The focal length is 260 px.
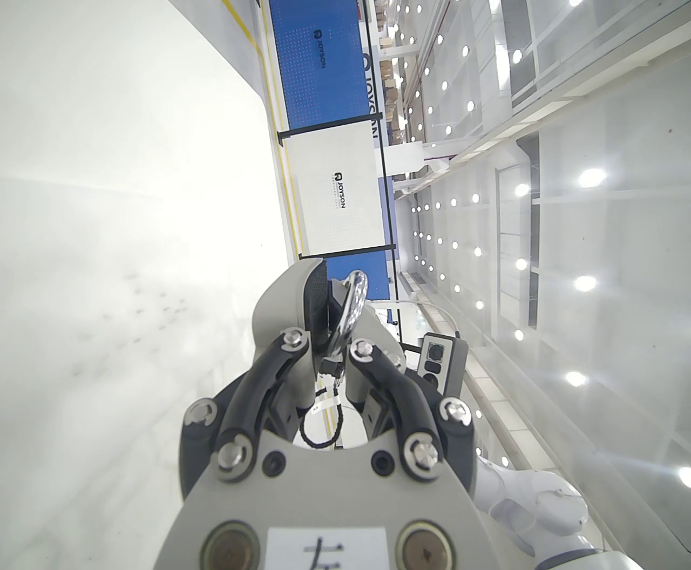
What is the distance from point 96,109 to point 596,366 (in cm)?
944.9

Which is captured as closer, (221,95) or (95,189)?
(95,189)

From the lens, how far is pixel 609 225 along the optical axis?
5.851 meters

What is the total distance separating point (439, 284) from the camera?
452.89 inches

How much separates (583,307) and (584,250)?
1535mm

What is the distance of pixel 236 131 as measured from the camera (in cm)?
42.8

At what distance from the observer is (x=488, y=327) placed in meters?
9.555

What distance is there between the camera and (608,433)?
5.769 metres

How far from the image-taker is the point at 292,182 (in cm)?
295.3

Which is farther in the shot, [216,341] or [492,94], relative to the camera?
[492,94]

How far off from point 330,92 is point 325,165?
730 mm

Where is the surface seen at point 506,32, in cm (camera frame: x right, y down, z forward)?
(463.5, -687.6, 632.4)

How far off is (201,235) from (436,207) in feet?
41.506

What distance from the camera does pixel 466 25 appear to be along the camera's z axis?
24.515 feet

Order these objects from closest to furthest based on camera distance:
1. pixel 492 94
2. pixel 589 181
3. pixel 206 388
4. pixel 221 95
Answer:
pixel 206 388, pixel 221 95, pixel 589 181, pixel 492 94

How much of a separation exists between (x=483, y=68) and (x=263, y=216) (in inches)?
415.22

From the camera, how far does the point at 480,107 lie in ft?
26.203

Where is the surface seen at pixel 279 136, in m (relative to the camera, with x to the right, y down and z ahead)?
(-0.616, -1.633, 2.787)

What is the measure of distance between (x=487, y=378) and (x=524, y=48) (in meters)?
9.816

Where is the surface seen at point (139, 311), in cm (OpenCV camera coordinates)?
(-17.1, 2.3, 21.9)

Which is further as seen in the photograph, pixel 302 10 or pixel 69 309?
pixel 302 10

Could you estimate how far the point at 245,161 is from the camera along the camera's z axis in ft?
1.510

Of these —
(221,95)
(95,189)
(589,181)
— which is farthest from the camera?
(589,181)
